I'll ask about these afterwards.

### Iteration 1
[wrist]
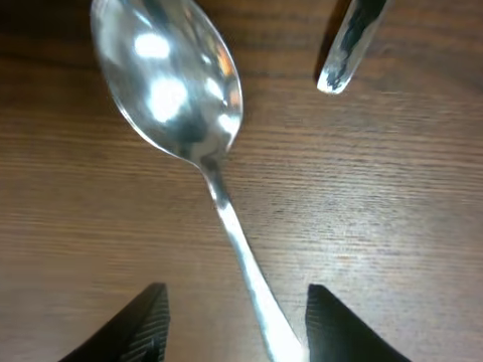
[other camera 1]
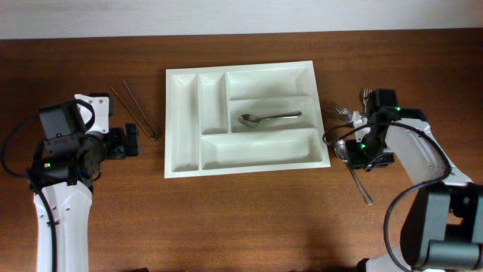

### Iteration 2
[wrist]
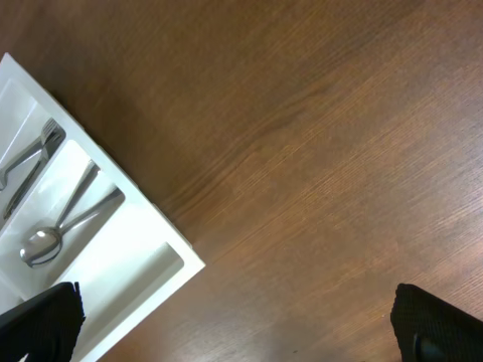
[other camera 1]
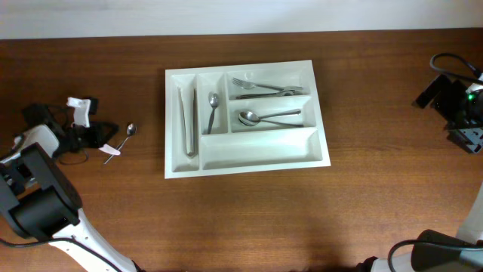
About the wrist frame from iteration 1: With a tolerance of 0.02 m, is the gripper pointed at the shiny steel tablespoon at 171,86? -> No
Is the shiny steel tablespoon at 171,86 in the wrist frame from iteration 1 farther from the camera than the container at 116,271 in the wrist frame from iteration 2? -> No
